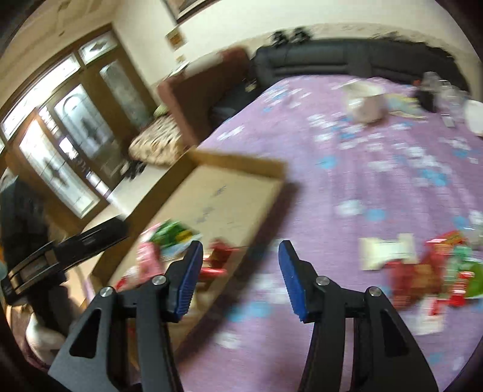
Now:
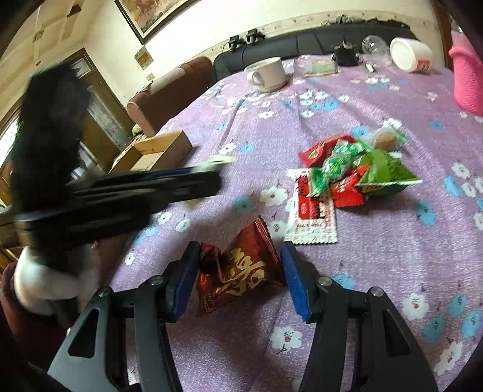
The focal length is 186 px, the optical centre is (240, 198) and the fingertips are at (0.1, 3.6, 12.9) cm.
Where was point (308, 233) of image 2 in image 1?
[428, 327]
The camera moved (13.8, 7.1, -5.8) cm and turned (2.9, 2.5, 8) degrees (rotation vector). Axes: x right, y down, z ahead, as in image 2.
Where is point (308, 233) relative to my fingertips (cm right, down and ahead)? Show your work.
In image 1: (428, 327)
Lens distortion: too large to triangulate
Depth by eye ≈ 12.6 cm
Right of the camera ≈ 5.0 cm
Down from the camera ≈ 2.5 cm
From the fingertips = (right, down, depth) - fingertips = (5.0, 2.5, 12.6) - (0.1, 3.6, 12.9) = (4.9, -1.1, -0.3) cm
Between the fingers? maybe
